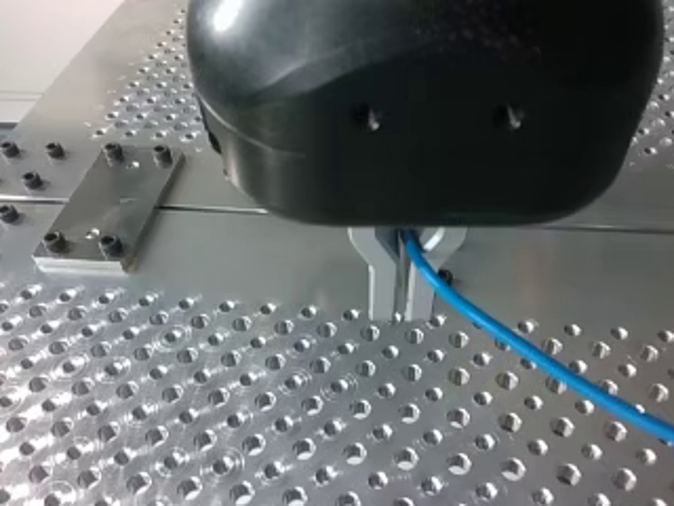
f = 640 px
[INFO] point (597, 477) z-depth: 23 centimetres.
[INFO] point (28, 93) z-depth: 176 centimetres.
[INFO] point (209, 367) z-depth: 28 centimetres.
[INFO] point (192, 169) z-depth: 39 centimetres.
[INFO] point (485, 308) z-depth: 30 centimetres.
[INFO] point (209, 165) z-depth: 39 centimetres.
